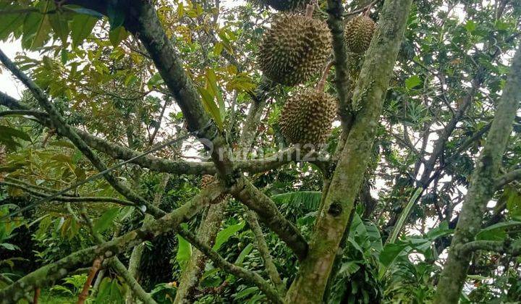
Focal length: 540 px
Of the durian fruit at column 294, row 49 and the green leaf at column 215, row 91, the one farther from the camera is the durian fruit.
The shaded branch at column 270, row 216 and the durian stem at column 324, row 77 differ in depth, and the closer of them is the shaded branch.
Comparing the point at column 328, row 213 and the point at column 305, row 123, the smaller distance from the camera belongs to the point at column 328, row 213.
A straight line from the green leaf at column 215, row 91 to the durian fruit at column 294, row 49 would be 0.4 meters long.
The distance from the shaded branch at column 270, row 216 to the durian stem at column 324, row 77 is 0.5 meters.
